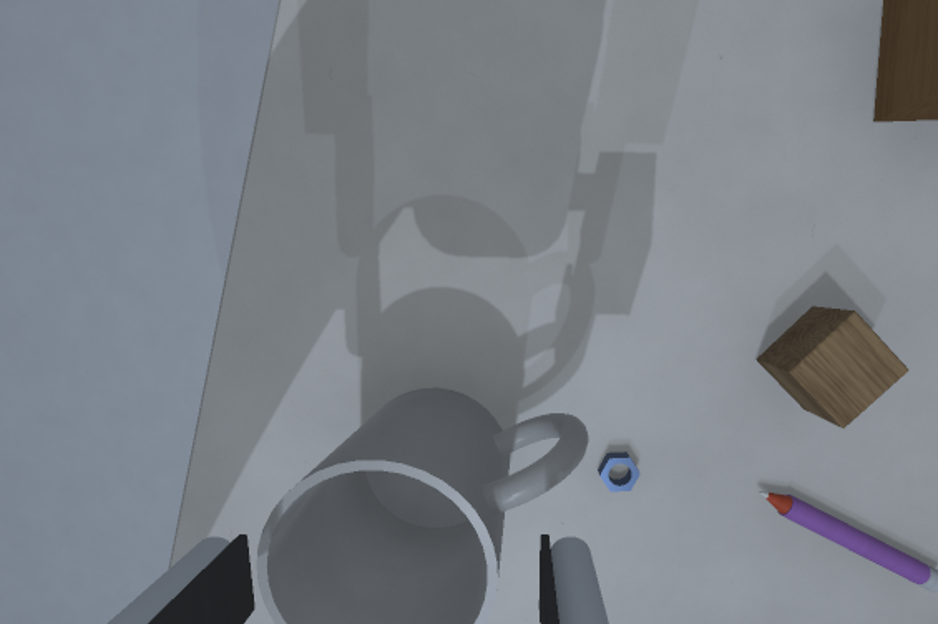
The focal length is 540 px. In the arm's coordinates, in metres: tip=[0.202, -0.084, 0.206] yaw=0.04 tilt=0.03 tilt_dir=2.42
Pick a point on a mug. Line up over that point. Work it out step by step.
Mug: at (402, 541)
Going straight down, the gripper lands at: (453, 444)
Error right in the picture: about -0.021 m
Error up in the picture: about -0.039 m
Picture right, in the arm's axes = (cos(yaw), sin(yaw)) = (cos(0.04), sin(0.04)) = (0.999, 0.040)
Picture up, in the arm's axes = (-sin(yaw), cos(yaw)) = (-0.040, 0.999)
Move = error right * picture right + error up * picture up = -0.021 * (0.999, 0.040) + (-0.039) * (-0.040, 0.999) = (-0.019, -0.040) m
Target = tip + move = (0.202, -0.084) + (-0.019, -0.040) = (0.183, -0.124) m
Distance to move = sqrt((-0.019)^2 + (-0.040)^2) = 0.044 m
Lined up before moving (within 0.02 m)? 0.044 >= 0.02, so no
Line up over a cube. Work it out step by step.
Cube: at (832, 364)
Going straight down, the gripper lands at: (453, 444)
Error right in the picture: about 0.152 m
Error up in the picture: about 0.044 m
Picture right, in the arm's axes = (cos(yaw), sin(yaw)) = (cos(0.04), sin(0.04)) = (0.999, 0.040)
Picture up, in the arm's axes = (-sin(yaw), cos(yaw)) = (-0.040, 0.999)
Move = error right * picture right + error up * picture up = 0.152 * (0.999, 0.040) + 0.044 * (-0.040, 0.999) = (0.150, 0.050) m
Target = tip + move = (0.202, -0.084) + (0.150, 0.050) = (0.352, -0.034) m
Distance to move = sqrt(0.150^2 + 0.050^2) = 0.158 m
Lined up before moving (within 0.02 m)? 0.158 >= 0.02, so no
